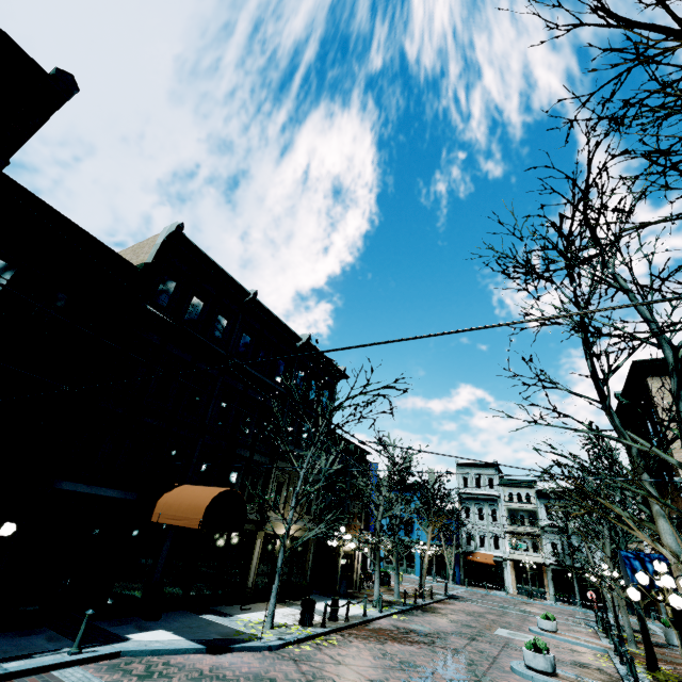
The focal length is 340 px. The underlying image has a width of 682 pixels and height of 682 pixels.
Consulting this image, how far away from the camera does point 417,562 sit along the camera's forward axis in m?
44.1

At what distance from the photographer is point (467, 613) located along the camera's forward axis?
22.8m

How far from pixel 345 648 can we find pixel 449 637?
6.53 m

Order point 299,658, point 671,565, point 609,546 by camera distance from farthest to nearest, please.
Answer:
point 609,546 → point 299,658 → point 671,565

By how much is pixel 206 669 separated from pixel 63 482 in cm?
679

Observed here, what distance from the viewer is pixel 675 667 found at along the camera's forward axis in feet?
50.9

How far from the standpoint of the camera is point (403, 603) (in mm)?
21219

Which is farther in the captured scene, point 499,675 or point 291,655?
point 499,675

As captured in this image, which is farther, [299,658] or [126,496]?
[126,496]

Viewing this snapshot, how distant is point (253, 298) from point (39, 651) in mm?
14568

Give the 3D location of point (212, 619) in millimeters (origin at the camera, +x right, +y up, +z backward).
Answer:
(-4831, -10483, -12828)

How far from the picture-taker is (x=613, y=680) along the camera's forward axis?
12.8 metres

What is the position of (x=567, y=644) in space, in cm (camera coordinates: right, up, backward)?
(1180, -1579, -1777)

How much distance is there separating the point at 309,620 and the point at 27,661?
910 centimetres

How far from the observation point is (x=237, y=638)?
11117mm

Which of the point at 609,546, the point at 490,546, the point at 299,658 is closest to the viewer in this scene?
the point at 299,658

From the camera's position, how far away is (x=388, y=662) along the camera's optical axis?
448 inches

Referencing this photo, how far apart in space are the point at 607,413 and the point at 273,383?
50.3 feet

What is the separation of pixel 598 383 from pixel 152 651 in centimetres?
1581

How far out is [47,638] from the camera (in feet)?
29.8

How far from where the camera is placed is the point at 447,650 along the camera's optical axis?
13648 millimetres

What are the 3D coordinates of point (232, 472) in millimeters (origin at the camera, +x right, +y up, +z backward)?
(-5303, -6452, -16719)
